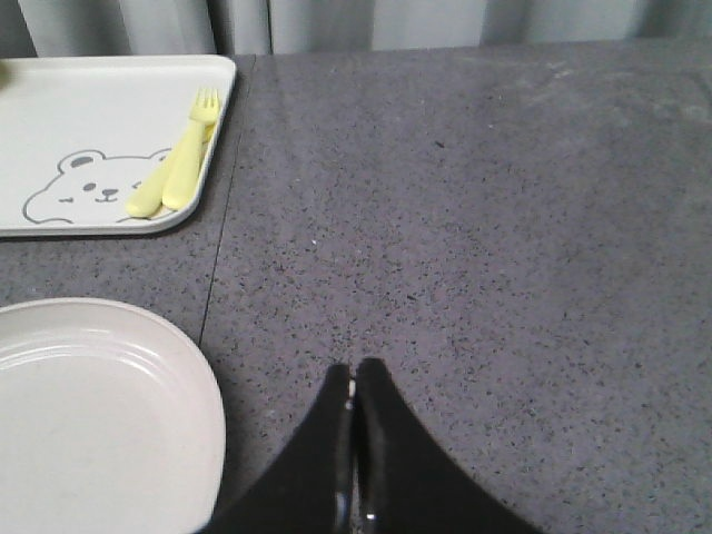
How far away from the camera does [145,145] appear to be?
0.459 m

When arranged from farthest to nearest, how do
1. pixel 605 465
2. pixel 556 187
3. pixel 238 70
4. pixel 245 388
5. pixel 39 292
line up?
1. pixel 238 70
2. pixel 556 187
3. pixel 39 292
4. pixel 245 388
5. pixel 605 465

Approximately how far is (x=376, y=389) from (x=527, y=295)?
0.258 metres

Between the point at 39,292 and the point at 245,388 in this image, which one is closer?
the point at 245,388

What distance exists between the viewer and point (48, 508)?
9.70 inches

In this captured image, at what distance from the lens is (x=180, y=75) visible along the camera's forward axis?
55.1 cm

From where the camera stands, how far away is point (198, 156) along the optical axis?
0.428 m

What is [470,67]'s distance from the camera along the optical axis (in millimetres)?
566

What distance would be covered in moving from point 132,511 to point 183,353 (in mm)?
73

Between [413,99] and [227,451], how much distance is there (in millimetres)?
368

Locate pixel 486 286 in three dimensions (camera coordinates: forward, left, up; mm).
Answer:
(340, -83, -20)

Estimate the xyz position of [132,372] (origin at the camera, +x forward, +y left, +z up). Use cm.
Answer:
(29.3, 11.7, -6.3)

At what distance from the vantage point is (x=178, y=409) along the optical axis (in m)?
0.275

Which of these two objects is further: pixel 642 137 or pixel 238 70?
pixel 238 70

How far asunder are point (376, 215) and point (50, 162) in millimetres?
267

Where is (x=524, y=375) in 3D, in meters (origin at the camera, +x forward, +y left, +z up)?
(0.292, -0.091, -0.064)

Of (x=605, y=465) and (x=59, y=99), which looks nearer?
(x=605, y=465)

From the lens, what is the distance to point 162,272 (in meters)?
0.355

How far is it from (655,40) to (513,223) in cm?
37.7

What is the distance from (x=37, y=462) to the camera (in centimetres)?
26.2

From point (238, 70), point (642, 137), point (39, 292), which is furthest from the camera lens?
point (238, 70)

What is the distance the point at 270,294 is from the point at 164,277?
0.072 meters

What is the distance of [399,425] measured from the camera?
8.6cm
